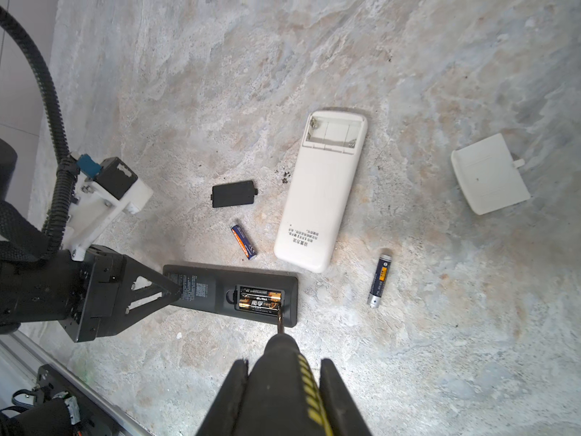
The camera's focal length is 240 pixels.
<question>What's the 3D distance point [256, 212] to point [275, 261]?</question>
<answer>2.1 in</answer>
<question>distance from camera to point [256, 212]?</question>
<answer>10.3 in</answer>
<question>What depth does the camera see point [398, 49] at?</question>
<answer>8.9 in</answer>
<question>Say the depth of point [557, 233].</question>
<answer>6.9 in</answer>
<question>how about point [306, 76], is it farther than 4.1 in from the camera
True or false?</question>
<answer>true</answer>
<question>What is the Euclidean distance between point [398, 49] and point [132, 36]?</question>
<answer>14.5 in</answer>
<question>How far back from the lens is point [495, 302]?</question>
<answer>7.2 in</answer>
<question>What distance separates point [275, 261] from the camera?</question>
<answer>9.8 in</answer>
